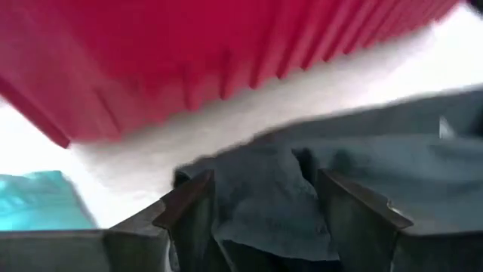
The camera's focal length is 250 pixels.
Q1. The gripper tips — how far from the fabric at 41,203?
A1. Approximately 163 mm.

